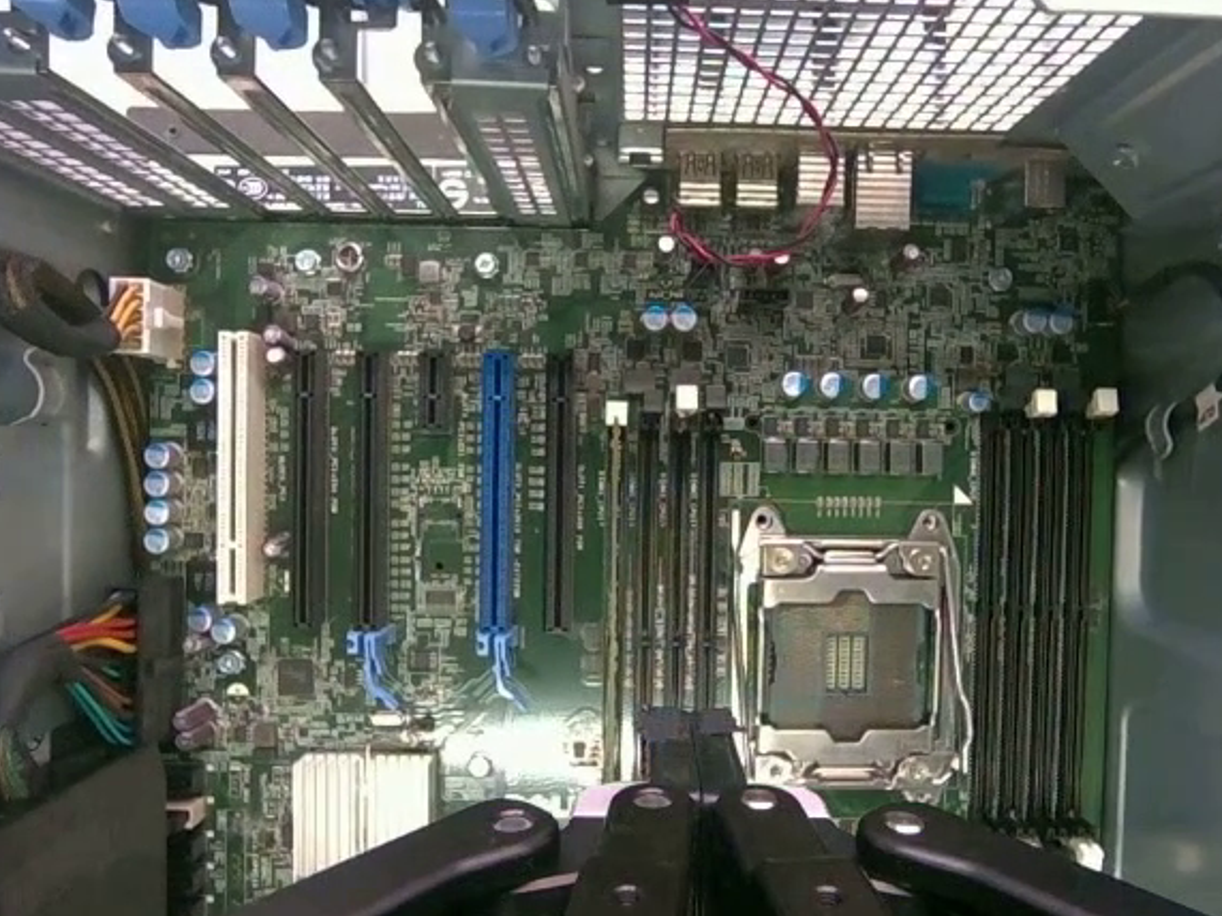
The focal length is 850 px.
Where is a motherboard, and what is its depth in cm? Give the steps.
Position in the image: (510, 493)
Edges: (166, 569), (1109, 530)
Span in pixels = sqrt((1109 - 166)**2 + (569 - 530)**2) = 944 px
Actual span ~ 31.8 cm
Distance from the camera = focal length * actual span / span in pixels = 850 * 31.8 / 944 = 28.6 cm
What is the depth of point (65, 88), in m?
0.178
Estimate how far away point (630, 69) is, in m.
0.208
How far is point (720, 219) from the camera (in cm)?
28.0
